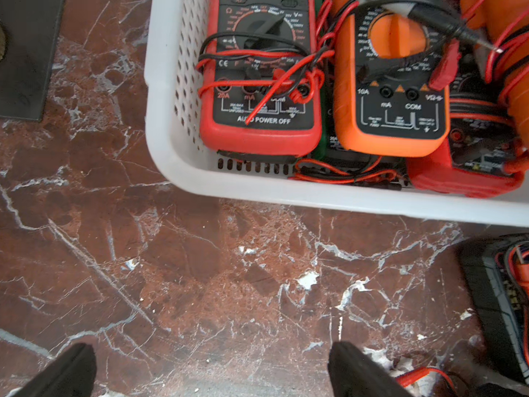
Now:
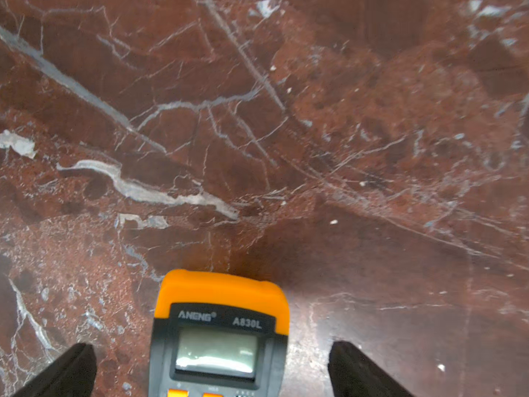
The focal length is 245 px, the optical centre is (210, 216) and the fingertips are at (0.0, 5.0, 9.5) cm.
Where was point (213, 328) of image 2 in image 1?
out of view
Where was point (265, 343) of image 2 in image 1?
out of view
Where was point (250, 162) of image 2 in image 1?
[137, 362]
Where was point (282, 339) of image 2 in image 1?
out of view
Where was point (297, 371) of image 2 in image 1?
out of view
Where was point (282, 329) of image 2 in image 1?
out of view
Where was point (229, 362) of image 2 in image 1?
out of view
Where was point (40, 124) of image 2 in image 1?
out of view
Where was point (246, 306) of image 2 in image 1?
out of view
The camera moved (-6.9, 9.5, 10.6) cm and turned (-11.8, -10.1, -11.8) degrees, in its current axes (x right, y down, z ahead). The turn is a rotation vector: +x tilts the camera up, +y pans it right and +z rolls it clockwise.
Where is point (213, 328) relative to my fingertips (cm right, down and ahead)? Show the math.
In image 1: out of view, so can't triangulate
Depth by eye ≈ 11.9 cm
Right of the camera ≈ 0.1 cm
Down from the camera ≈ 5.1 cm
From the fingertips = (right, down, depth) - fingertips = (0.1, 5.1, 11.9) - (0.0, 5.0, 9.5) = (0.1, 0.1, 2.4) cm
Between the fingers? no
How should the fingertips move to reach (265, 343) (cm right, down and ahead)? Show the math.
In image 1: out of view, so can't triangulate
Depth by eye ≈ 12.0 cm
Right of the camera ≈ 2.7 cm
Down from the camera ≈ 5.9 cm
From the fingertips = (right, down, depth) - fingertips = (2.7, 5.9, 12.0) - (0.0, 5.0, 9.5) = (2.7, 0.9, 2.5) cm
Between the fingers? no
